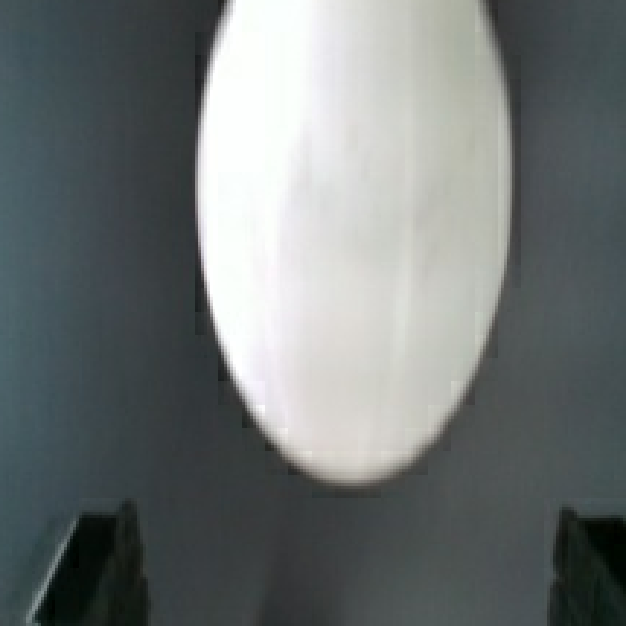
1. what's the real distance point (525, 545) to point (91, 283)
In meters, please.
approximately 0.135 m
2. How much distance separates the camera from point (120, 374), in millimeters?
approximately 131 mm
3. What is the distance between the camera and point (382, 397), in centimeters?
approximately 7.8 cm
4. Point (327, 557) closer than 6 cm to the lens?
no
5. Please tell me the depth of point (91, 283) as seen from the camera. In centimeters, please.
approximately 12.7 cm
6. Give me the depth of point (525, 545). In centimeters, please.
approximately 14.3 cm
